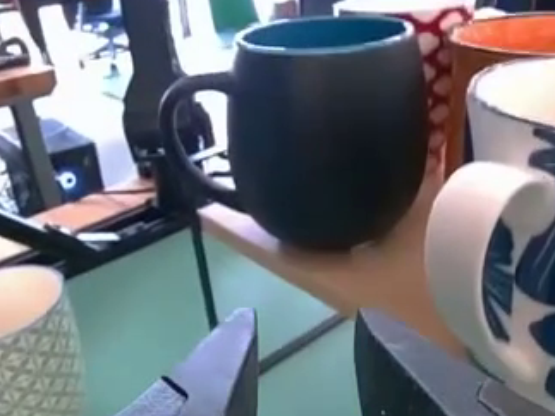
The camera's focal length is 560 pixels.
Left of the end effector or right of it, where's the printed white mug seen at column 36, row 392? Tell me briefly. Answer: Left, as far as I can tell.
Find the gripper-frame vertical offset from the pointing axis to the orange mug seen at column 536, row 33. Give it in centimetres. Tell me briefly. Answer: Looks like 6 cm up.
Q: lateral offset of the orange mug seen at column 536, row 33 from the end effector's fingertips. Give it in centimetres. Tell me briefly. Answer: It comes to 15 cm right.
